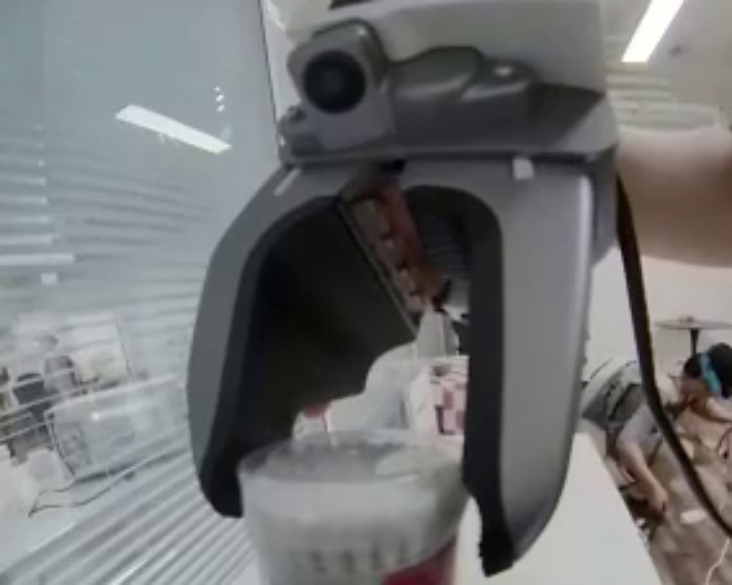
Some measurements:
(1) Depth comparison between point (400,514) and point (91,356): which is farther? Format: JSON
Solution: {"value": "point (91,356)"}
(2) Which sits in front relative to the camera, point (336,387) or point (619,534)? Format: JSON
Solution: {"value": "point (336,387)"}
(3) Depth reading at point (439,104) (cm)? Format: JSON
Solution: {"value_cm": 10.4}
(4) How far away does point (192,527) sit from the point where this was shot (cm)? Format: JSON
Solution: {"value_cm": 43.7}
